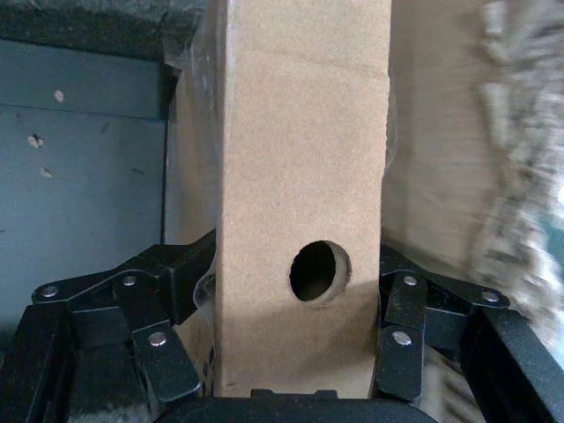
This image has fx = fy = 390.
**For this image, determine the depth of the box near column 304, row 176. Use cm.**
Roughly 10.9 centimetres.

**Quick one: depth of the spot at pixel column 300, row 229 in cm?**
Roughly 11.0 centimetres.

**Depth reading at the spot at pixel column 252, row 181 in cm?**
Roughly 10.4 centimetres.

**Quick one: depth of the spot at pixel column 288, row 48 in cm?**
Roughly 10.5 centimetres.

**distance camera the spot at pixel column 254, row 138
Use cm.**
Roughly 10.3 centimetres.

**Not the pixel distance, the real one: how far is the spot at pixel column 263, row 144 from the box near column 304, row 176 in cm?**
Roughly 1.5 centimetres.

